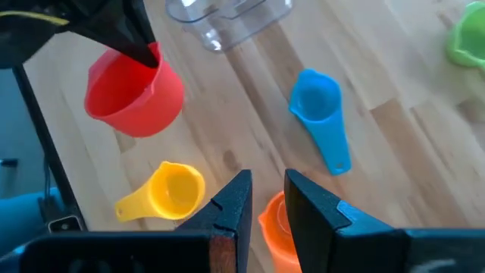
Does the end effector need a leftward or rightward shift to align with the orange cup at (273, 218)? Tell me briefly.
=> Hmm, right.
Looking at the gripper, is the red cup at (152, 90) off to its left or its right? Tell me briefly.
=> Pretty sure it's left.
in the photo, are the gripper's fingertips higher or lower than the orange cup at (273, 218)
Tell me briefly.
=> The gripper's fingertips are higher in the photo.
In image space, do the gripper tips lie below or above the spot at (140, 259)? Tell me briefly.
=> In the 2D image, the gripper tips are above the spot at (140, 259).
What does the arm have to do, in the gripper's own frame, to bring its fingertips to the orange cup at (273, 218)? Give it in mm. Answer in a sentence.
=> It's 21 mm to the right, 138 mm down and 145 mm forward in the gripper's frame.
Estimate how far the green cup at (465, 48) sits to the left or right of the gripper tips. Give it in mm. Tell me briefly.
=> About 262 mm to the right, I think.
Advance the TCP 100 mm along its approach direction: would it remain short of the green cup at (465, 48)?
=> Yes
